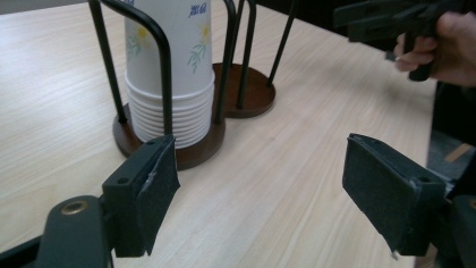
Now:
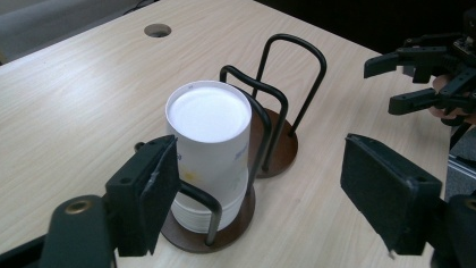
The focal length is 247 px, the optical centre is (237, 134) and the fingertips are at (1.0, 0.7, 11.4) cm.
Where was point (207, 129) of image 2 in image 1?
out of view
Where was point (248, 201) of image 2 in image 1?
[217, 129]
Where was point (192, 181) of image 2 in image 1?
[144, 39]
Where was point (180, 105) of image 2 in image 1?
out of view
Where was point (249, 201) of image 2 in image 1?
[219, 130]
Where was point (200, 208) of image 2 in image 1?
[151, 89]
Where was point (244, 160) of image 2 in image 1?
[203, 28]
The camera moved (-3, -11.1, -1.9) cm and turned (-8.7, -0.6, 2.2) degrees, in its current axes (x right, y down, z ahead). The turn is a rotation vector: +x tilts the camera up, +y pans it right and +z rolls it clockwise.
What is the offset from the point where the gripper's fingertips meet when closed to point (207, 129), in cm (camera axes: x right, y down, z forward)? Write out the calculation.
In image 1: out of view, so can't triangulate
Depth by eye ≈ 15.2 cm
Right of the camera = (x - centre x) × depth / focal length = (207 - 237) × 15.2 / 247 = -1.8 cm
Down from the camera = (y - centre y) × depth / focal length = (129 - 134) × 15.2 / 247 = -0.3 cm
From the fingertips = (right, down, depth) - fingertips = (-1.8, -0.3, 15.2) - (1.0, 0.7, 11.4) = (-2.8, -1.0, 3.8) cm
Between the fingers? no
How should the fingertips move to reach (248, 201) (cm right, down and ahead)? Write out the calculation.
In image 1: (217, 129)
Lens distortion: small
Corrected for the turn = (217, 129) rotated by (8.7, 0.6, -2.2) degrees = (218, 92)
Disparity in y = 92 - 201 = -109 px
Pixels from centre = 92 - 134 = -42 px
Depth = (focal length × move down - pixels from centre × move ahead) / disparity = (247 × (-11.1) - (-42) × (-1.9)) / (-109) = (-2741.7 - 79.8) / (-109) = -2821.5 / (-109) = 25.9 cm
Right of the camera = (x - centre x) × depth / focal length = (248 - 237) × 25.9 / 247 = 1.2 cm
Down from the camera = (y - centre y) × depth / focal length = (201 - 134) × 25.9 / 247 = 7.0 cm
From the fingertips = (right, down, depth) - fingertips = (1.2, 7.0, 25.9) - (1.0, 0.7, 11.4) = (0.2, 6.3, 14.5) cm
Between the fingers? no
